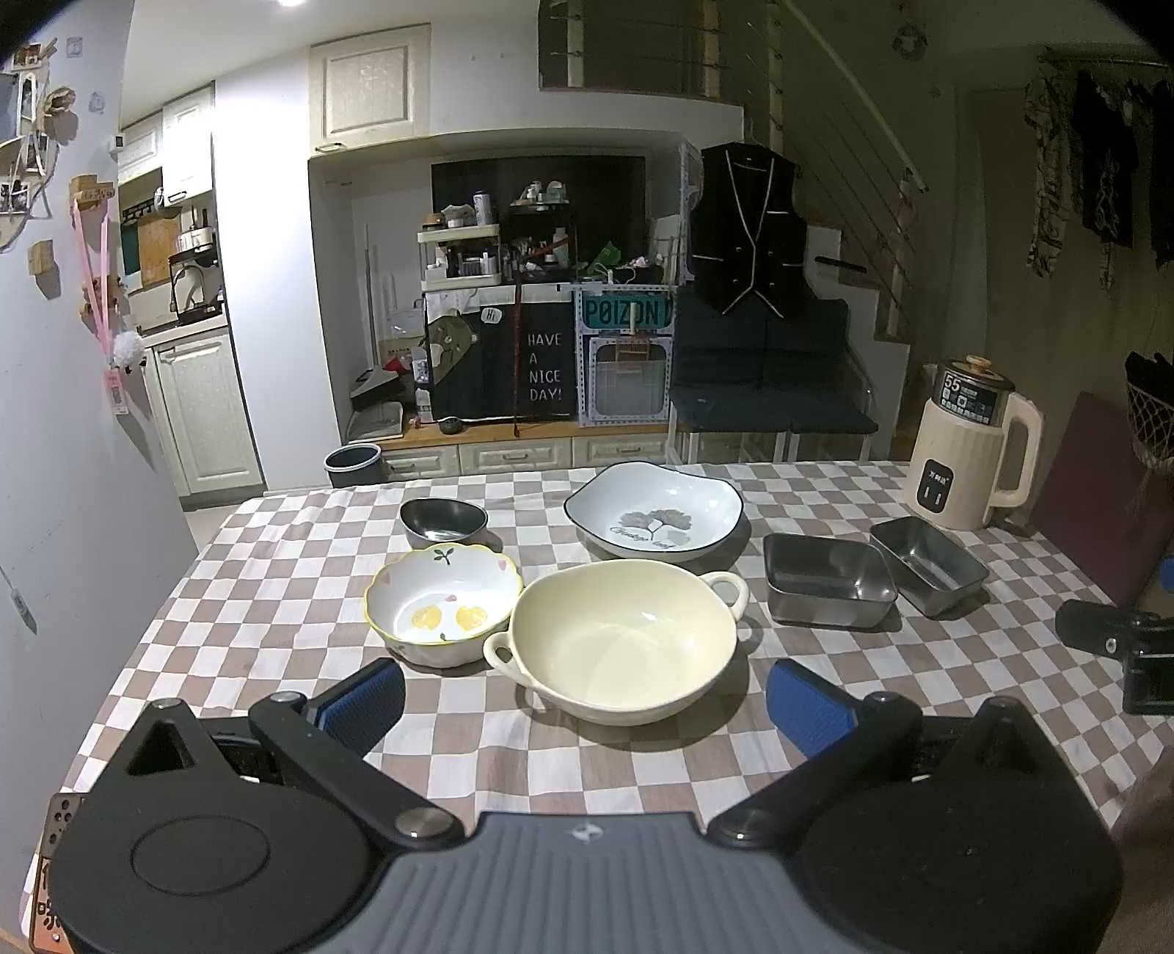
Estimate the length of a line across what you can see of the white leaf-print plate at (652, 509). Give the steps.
Physical span ≈ 22.9 cm
Opposite edges: (565, 500), (751, 531)
Apparent span = √((751 − 565)² + (531 − 500)²) = 189 px
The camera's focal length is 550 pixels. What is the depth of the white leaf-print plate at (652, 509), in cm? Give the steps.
Distance from the camera = focal length × physical span / apparent span = 550 × 22.9 / 189 = 66.6 cm
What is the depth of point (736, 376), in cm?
210.7
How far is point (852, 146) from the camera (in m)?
1.693
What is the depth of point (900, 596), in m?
0.527
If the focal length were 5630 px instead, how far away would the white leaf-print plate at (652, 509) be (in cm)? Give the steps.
Distance from the camera = focal length × physical span / apparent span = 5630 × 22.9 / 189 = 682.2 cm
